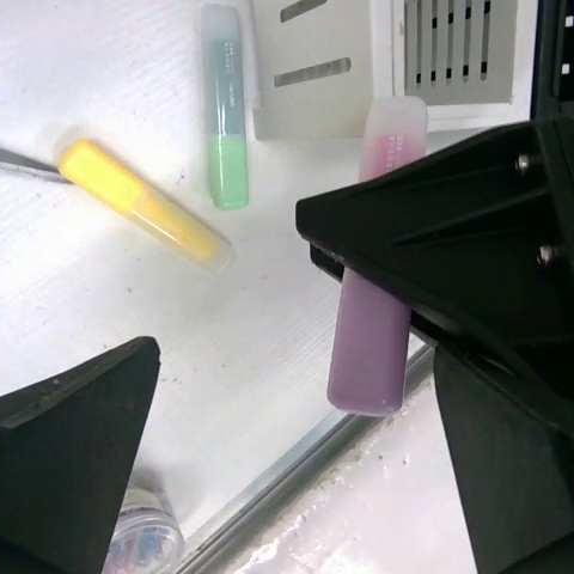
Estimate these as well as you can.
In the photo, the pink marker at (367,371) appears, relative to the yellow marker at (89,166), more to the right.
The white organizer at (460,54), when compared with the yellow marker at (89,166) in the photo, sits on the right.
Pushing the yellow marker at (89,166) to the pink marker at (367,371) moves it, in depth from the camera, closer
the depth move for the white organizer at (460,54) to reach the pink marker at (367,371), relative to the camera, is closer
In this shot, the vertical image direction of the white organizer at (460,54) with respect to the yellow marker at (89,166) is up.
